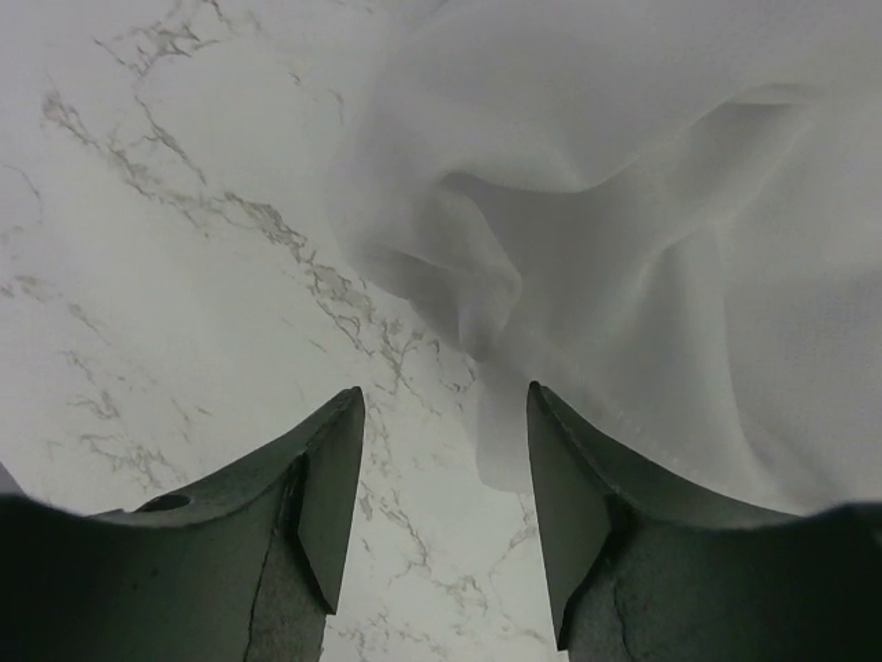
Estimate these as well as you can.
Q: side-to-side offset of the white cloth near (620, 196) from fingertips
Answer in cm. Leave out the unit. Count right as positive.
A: +4.7
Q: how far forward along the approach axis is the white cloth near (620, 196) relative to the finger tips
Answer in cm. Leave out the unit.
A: 3.8
